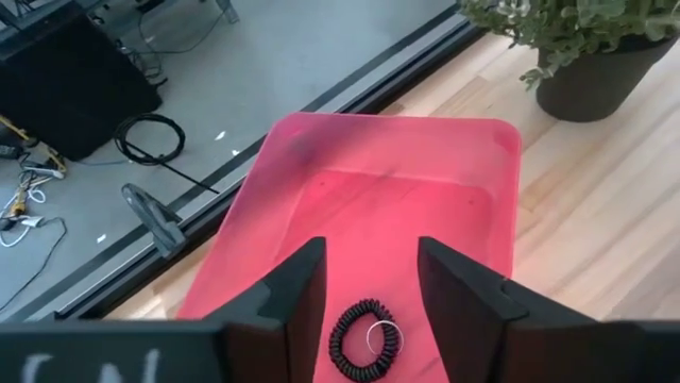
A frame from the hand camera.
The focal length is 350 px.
**Question:** how far from the pink bin located at column 318, row 202 are the gripper tips right now
Answer in m. Return JSON.
**Answer:** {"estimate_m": 0.208}

